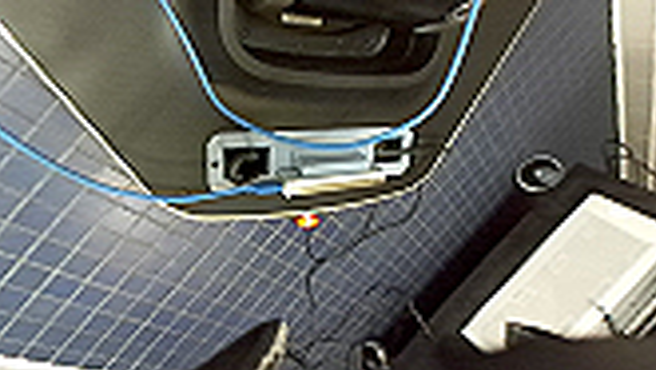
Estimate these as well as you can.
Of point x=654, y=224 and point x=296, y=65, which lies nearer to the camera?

Point x=296, y=65 is nearer.

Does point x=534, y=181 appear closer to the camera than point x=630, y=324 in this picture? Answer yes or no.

no

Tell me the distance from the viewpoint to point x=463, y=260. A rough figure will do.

Roughly 125 centimetres from the viewpoint.

